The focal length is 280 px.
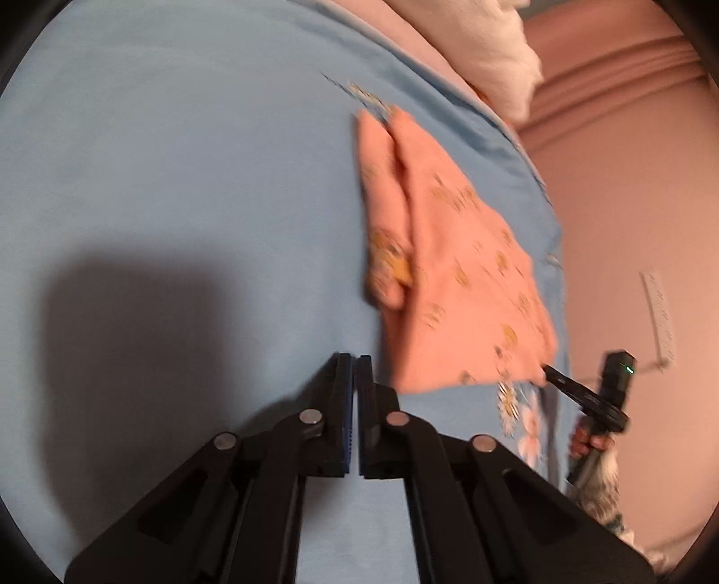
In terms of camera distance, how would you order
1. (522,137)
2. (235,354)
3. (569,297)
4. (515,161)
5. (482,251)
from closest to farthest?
(235,354)
(482,251)
(515,161)
(569,297)
(522,137)

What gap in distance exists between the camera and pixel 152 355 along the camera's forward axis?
70 mm

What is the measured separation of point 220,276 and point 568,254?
1.316 meters

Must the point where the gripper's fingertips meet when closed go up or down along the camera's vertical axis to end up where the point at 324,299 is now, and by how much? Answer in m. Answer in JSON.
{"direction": "up", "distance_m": 0.033}

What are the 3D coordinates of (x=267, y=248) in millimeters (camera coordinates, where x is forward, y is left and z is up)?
(113, 41, 21)

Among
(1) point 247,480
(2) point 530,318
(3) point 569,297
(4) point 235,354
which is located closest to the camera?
(1) point 247,480

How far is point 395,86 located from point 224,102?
0.761ft

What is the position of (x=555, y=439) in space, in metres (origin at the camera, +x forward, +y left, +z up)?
(0.289, -0.281, -0.207)

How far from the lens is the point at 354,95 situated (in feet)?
0.671

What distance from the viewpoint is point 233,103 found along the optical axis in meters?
0.117

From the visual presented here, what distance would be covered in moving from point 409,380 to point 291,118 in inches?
6.67

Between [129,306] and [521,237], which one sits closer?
[129,306]

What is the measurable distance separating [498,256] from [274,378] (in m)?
0.233

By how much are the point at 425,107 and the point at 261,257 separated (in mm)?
315

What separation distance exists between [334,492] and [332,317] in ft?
0.268

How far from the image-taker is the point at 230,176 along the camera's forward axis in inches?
4.26

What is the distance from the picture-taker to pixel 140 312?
71 mm

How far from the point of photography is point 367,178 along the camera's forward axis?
0.171 m

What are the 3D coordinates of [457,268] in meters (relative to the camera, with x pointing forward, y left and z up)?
(0.188, -0.068, 0.020)

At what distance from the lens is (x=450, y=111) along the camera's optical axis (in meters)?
0.302

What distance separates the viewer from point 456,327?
0.168m

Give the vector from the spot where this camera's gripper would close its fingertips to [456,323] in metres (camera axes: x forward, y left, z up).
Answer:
(0.039, -0.060, 0.017)

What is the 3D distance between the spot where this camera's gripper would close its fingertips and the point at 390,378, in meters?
0.018

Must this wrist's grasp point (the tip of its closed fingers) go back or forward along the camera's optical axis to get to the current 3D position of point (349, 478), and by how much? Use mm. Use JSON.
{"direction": "back", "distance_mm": 25}

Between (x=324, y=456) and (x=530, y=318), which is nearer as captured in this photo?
(x=324, y=456)

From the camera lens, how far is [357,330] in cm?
13.6
